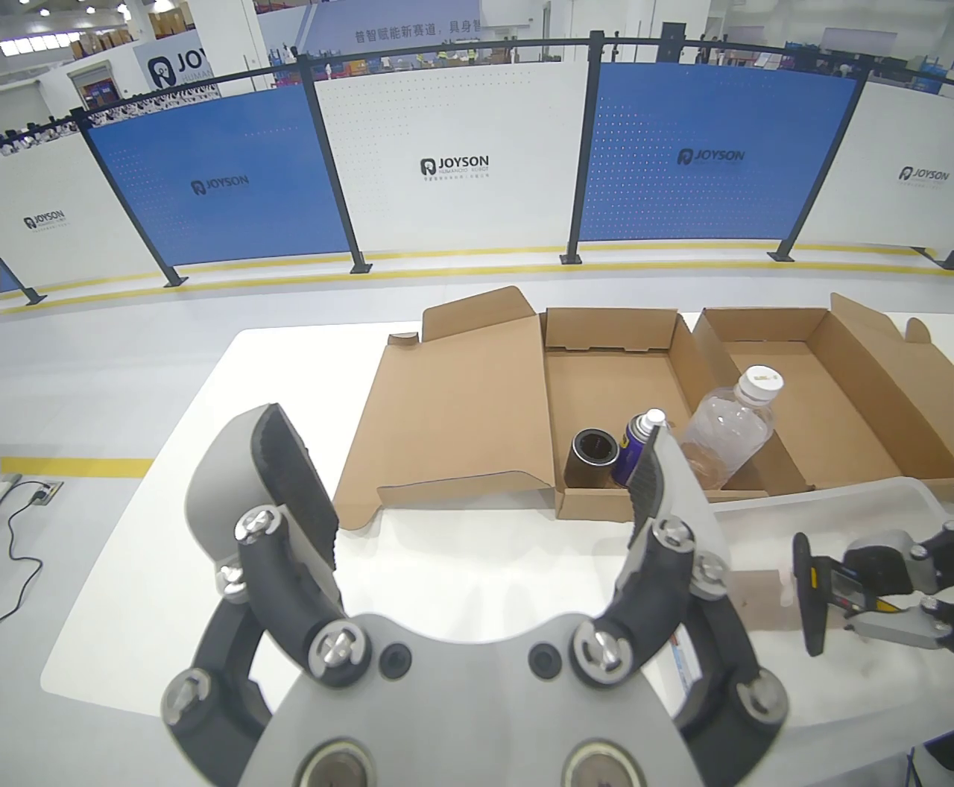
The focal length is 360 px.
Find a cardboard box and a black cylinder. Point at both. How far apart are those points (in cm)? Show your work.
Cardboard box: at (862, 405), depth ≈ 47.4 cm
Black cylinder: at (594, 449), depth ≈ 40.6 cm
Offset in the image plane ≈ 42.7 cm
Depth offset = 47.4 - 40.6 = 6.8 cm
Total distance = √(offset in the image plane² + depth offset²) = √(42.7² + 6.8²) = 43.2 cm
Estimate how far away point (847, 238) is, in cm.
225.3
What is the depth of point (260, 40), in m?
2.279
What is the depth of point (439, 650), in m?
0.062
